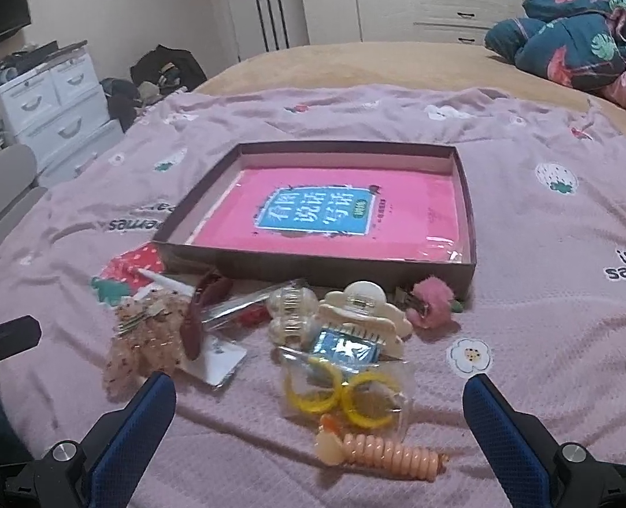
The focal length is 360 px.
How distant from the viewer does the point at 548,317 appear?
23.6 centimetres

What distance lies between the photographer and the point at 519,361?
21.3 cm

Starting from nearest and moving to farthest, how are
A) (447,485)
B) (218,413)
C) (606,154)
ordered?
(447,485) → (218,413) → (606,154)

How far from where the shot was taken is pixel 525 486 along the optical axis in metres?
0.060

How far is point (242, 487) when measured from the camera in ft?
0.601

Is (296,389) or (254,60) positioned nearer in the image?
(296,389)

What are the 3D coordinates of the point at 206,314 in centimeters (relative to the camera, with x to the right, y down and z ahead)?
(-8.1, 4.5, 26.0)

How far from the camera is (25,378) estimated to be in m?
0.247

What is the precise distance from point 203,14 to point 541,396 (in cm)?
353.6

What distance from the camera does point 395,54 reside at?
117.0cm

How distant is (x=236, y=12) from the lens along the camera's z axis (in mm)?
2780

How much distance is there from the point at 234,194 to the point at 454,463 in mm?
387

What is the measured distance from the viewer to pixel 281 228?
0.377m

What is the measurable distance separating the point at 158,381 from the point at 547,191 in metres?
0.438

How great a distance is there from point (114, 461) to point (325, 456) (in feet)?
0.451

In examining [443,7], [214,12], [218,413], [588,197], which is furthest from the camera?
[214,12]

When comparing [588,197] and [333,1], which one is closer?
[588,197]

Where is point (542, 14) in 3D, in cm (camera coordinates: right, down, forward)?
(84.2, -92.1, 88.6)

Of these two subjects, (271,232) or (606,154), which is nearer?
(271,232)

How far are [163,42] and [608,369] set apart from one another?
9.692 ft

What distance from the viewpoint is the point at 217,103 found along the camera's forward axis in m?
0.785

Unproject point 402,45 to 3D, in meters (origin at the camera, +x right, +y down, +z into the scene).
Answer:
(0.390, -0.941, 1.359)

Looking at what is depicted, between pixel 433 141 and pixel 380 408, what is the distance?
16.43 inches
